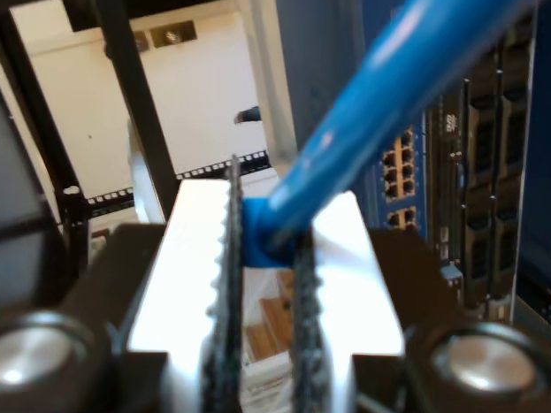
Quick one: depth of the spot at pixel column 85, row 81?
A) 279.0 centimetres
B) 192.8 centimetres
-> A)
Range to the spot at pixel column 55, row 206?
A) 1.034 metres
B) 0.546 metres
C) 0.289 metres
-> A)
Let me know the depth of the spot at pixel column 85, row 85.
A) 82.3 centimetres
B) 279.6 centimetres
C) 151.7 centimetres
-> B)
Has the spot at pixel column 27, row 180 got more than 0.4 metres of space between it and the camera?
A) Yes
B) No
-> A)
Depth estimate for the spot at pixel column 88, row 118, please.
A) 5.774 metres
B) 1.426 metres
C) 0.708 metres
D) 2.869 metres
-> D)
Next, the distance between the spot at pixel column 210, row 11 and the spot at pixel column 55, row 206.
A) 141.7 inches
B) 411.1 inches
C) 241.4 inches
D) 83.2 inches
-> D)
